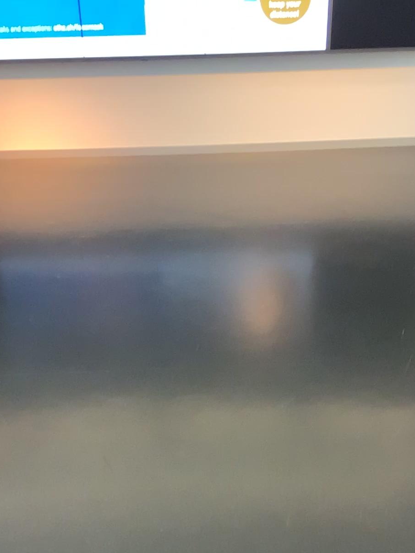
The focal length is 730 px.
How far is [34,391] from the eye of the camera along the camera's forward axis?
10.7ft

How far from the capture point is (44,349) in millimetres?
3617

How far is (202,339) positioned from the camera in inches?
146

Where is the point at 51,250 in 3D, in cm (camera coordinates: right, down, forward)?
(-103, -17, 483)

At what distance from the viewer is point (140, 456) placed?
9.29 ft

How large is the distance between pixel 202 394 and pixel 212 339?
1.67 feet

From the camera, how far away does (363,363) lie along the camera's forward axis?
348 centimetres

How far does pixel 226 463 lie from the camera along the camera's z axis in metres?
2.79

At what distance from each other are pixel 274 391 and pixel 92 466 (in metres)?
0.92

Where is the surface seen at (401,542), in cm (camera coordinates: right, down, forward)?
(65, 89, 239)

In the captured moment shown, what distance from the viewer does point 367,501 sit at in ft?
8.47

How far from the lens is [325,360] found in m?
3.51

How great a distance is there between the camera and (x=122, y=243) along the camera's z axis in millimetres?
4947

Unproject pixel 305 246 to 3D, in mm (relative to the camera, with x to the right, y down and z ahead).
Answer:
(643, -192, 4813)
